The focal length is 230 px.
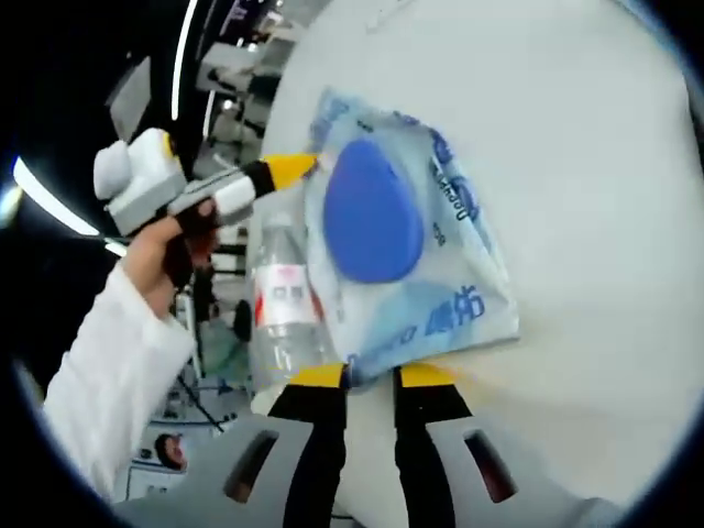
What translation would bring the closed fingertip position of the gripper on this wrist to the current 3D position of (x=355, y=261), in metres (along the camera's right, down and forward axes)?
(-0.017, -0.053, 0.014)

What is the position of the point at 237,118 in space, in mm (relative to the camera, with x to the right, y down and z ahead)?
(-2261, -2463, 3108)

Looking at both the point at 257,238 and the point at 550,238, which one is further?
the point at 257,238

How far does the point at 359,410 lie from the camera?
14.2 cm

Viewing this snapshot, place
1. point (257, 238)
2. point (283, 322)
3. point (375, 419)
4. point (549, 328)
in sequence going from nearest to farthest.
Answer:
point (549, 328), point (375, 419), point (283, 322), point (257, 238)

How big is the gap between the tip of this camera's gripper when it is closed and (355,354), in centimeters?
1.7

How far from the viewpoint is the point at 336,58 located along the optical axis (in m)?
0.24

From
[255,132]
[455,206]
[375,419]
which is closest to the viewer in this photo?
[455,206]

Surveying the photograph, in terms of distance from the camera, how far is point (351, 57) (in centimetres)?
20.1

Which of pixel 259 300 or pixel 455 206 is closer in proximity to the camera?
pixel 455 206

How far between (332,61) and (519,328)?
0.37 meters

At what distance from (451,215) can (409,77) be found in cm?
11.6

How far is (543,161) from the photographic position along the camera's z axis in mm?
67

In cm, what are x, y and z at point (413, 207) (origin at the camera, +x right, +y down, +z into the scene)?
(2.4, -2.5, 11.3)

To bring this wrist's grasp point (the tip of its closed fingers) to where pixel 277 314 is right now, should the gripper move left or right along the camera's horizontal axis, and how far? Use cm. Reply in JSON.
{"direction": "left", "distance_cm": 7.5}

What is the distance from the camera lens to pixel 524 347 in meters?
0.07

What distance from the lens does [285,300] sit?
16.6 centimetres

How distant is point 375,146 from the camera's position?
13.9 centimetres

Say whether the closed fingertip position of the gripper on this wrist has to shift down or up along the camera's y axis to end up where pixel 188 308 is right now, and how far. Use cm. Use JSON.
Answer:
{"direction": "down", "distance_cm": 5.7}

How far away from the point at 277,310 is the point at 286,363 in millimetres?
40

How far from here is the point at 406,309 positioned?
0.11 m

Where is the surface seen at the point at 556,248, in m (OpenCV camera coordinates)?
(0.069, -0.004, 0.064)

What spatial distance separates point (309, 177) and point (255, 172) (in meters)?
0.06

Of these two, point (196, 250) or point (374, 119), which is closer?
point (374, 119)

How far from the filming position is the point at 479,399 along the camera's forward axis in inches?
3.16

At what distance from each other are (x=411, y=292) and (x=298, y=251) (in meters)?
0.13
